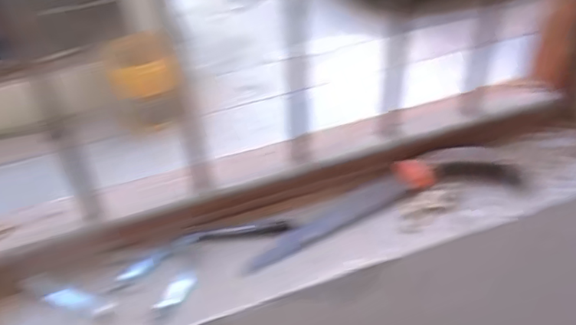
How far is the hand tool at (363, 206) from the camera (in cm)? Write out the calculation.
Edge pixels: (249, 263), (521, 174)
True size parallel to the image plane ≈ 35.2 cm
Apparent size = sqrt((521 - 249)^2 + (263 - 174)^2) = 286 px
Focal length ≈ 540 px
Distance from the camera = focal length * true size / apparent size = 540 * 35.2 / 286 = 66.5 cm
